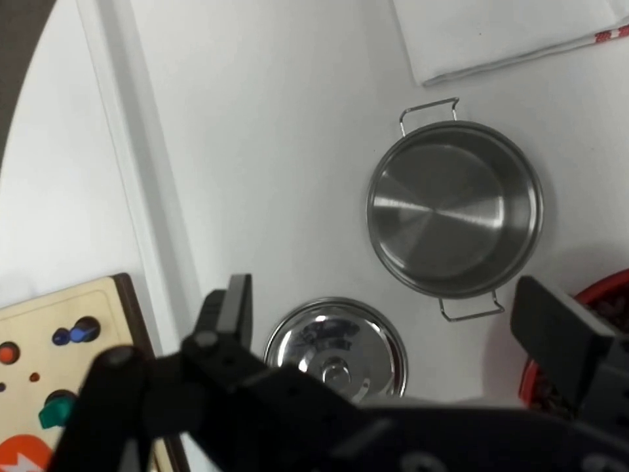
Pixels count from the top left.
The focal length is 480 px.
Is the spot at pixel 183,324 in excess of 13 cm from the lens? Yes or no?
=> Yes.
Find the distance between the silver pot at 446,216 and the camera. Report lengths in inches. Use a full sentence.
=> The camera sees the silver pot at 446,216 at a depth of 12.2 in.
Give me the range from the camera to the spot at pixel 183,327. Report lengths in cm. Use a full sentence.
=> The depth of the spot at pixel 183,327 is 29.9 cm.
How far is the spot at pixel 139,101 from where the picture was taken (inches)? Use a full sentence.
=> In camera coordinates, the spot at pixel 139,101 has a depth of 12.2 in.
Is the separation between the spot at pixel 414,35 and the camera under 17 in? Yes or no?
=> Yes.
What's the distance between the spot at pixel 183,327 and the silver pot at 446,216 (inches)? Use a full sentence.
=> Between the spot at pixel 183,327 and the silver pot at 446,216, the distance is 7.1 in.
